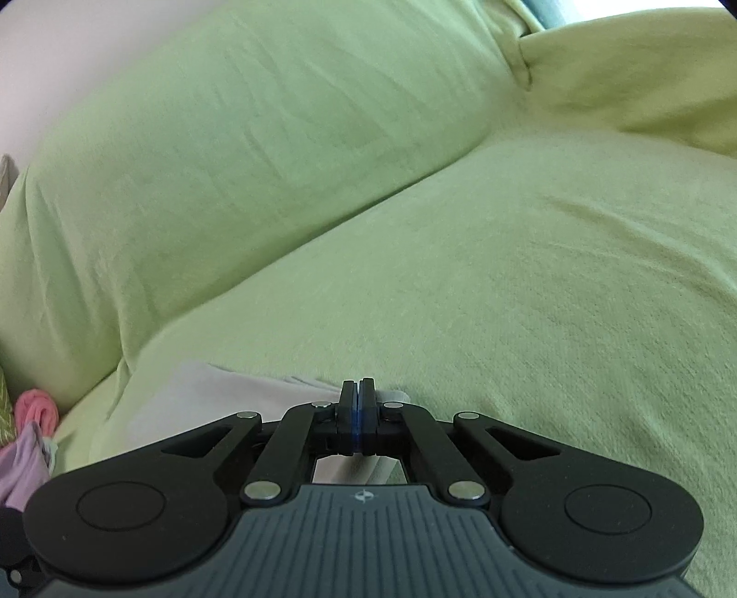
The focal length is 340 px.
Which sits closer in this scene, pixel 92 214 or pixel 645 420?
pixel 645 420

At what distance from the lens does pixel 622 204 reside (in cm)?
20.5

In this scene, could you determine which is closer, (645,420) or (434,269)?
(645,420)

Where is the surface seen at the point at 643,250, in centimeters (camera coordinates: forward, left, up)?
(16.3, -16.7, 4.2)

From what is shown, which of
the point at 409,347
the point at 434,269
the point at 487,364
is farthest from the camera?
the point at 434,269

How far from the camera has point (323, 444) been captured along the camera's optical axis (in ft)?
0.31

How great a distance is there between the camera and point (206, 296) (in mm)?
521

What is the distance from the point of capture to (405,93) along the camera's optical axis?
46.4cm

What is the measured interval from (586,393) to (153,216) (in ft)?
1.84

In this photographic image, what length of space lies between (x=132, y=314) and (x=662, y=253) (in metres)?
0.69

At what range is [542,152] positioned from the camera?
35.7 centimetres

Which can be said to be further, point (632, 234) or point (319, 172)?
point (319, 172)

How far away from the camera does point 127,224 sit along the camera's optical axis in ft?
1.42

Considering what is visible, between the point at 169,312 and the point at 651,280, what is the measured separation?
24.40 inches

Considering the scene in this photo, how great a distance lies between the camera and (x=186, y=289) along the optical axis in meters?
0.51

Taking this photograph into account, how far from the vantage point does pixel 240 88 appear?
0.41 m

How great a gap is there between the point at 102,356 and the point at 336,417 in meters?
0.70

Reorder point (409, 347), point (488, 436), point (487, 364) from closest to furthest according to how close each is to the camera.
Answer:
1. point (488, 436)
2. point (487, 364)
3. point (409, 347)

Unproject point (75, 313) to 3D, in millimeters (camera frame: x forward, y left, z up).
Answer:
(494, 574, 9)

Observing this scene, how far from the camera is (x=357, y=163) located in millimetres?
490

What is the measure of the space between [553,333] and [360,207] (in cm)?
41.3

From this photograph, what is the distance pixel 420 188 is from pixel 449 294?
26.2cm

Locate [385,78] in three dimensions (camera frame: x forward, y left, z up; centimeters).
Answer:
(44.8, -2.2, 37.1)
